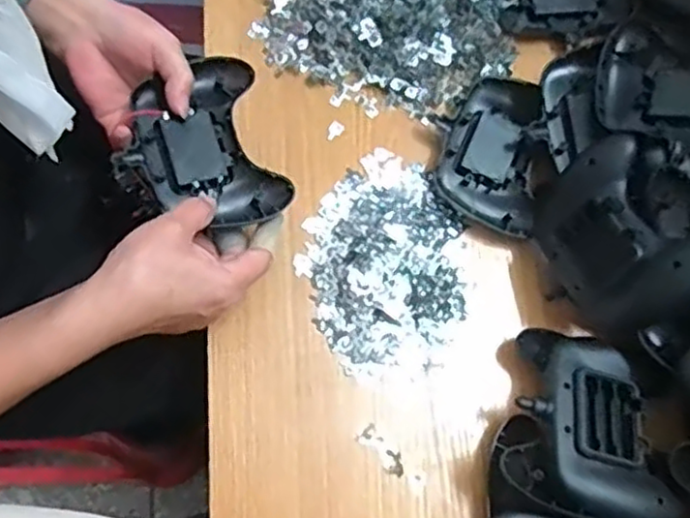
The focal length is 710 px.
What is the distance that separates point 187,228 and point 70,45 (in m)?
0.179

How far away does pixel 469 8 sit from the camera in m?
0.598

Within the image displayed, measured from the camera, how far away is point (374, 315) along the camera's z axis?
1.699 feet

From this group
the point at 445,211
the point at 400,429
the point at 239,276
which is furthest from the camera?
the point at 445,211

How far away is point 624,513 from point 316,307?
0.238 meters

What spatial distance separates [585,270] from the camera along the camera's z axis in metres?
0.499

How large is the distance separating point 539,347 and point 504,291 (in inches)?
2.00

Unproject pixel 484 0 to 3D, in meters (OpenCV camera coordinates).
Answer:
(0.110, -0.210, 0.603)

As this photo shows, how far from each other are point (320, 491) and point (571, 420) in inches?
6.69

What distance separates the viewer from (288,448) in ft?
1.610

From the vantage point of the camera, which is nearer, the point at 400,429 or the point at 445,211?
the point at 400,429

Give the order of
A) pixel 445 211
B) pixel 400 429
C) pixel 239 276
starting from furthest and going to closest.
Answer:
pixel 445 211, pixel 400 429, pixel 239 276

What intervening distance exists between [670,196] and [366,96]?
0.234m

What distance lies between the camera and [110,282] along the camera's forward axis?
0.398m

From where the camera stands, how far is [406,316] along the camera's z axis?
1.698 ft

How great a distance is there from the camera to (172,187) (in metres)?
0.473

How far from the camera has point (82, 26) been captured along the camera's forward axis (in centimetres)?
48.8

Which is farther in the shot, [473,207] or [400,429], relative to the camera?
[473,207]

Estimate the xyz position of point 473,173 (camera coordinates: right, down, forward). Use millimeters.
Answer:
(96, -65, 565)

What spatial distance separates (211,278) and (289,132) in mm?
189

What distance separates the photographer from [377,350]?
20.32 inches

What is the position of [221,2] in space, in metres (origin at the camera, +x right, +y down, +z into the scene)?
(-0.108, -0.218, 0.601)
